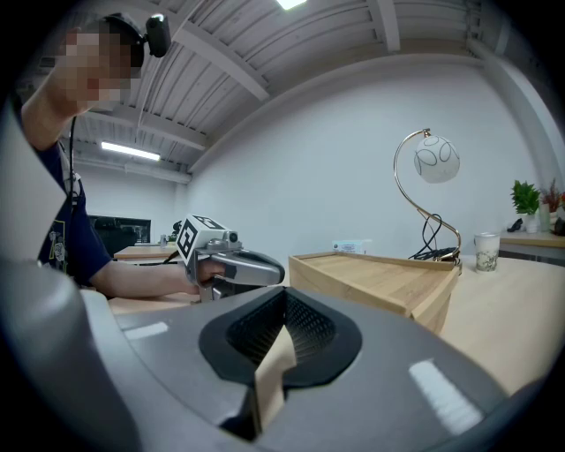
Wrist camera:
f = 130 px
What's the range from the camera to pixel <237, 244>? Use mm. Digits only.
242

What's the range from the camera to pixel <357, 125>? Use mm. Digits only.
882

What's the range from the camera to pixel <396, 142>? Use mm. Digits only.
732

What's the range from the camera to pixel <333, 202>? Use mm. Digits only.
1018

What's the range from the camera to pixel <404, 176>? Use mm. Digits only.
742

